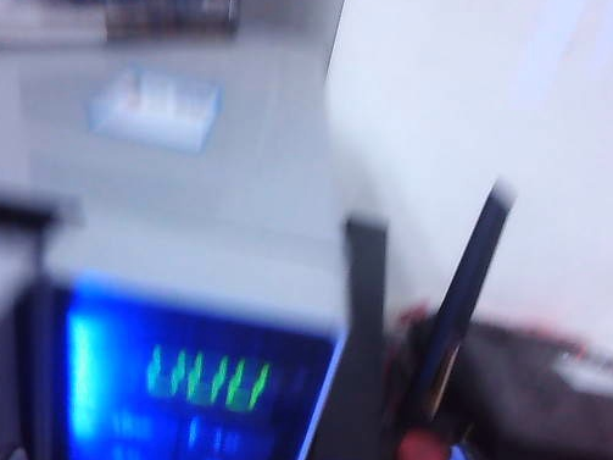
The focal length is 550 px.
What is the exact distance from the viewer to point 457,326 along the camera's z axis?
0.388 metres

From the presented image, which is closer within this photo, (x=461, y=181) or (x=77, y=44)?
(x=77, y=44)

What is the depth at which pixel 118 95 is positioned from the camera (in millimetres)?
258

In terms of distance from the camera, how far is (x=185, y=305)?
14.5cm

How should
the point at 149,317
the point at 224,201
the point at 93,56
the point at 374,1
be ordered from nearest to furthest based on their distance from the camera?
the point at 149,317, the point at 224,201, the point at 93,56, the point at 374,1

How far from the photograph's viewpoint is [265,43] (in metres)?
0.415

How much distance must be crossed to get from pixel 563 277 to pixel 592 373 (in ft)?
0.486

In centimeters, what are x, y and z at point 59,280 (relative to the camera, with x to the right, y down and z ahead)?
(-6.4, 1.3, 14.2)

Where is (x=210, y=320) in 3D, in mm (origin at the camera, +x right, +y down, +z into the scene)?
(-26, 24, 147)

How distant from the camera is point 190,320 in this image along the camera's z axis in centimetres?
14.7

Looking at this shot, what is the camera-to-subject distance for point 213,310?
0.478ft

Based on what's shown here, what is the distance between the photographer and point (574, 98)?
0.507m

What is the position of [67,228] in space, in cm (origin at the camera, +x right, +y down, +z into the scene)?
(-7.0, 0.0, 16.1)

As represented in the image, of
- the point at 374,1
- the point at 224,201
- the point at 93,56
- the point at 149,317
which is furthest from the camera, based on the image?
the point at 374,1

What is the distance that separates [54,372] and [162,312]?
3.9 cm

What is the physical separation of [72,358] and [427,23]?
43.0 cm

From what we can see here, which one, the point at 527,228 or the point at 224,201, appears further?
the point at 527,228

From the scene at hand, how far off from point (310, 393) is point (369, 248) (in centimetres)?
40.4

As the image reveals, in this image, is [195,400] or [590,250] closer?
[195,400]

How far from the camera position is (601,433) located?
1.300 feet

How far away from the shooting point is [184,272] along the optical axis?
0.156 m

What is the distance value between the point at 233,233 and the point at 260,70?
0.658ft

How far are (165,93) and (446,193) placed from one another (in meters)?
0.353
